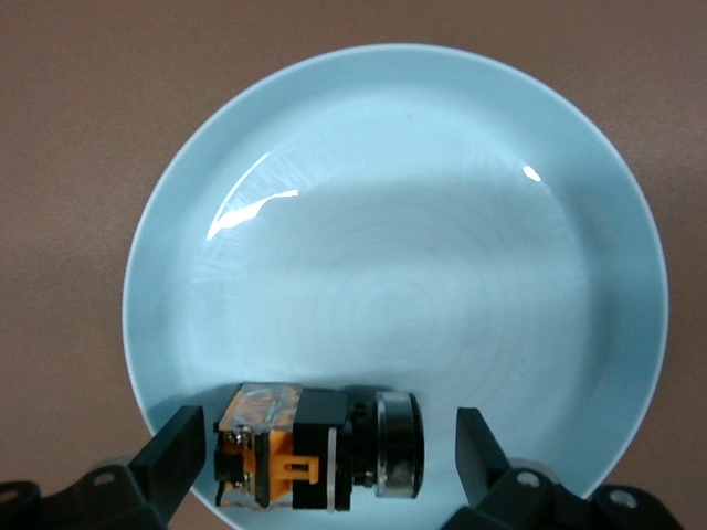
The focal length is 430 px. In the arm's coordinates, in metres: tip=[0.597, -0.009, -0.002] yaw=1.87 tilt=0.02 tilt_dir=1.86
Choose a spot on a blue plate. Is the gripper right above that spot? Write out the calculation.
Blue plate: pixel (399, 142)
Going straight down, the gripper lands at: (330, 431)
Gap right in the image ≈ 0.028 m
Gap up in the image ≈ 0.107 m
Image right, in the arm's axes = (cos(yaw), sin(yaw)) = (cos(1.87), sin(1.87)) = (-0.295, 0.956)
Image up, in the arm's axes = (-sin(yaw), cos(yaw)) = (-0.956, -0.295)
Move = gap right · image right + gap up · image up = 0.028 · (-0.295, 0.956) + 0.107 · (-0.956, -0.295) = (-0.111, -0.005) m
Goal = tip + move = (0.597, -0.009) + (-0.111, -0.005) = (0.486, -0.014) m
Distance to move = √((-0.111)² + (-0.005)²) = 0.111 m
Lined up (within 0.02 m)? 0.111 ≥ 0.02, so no
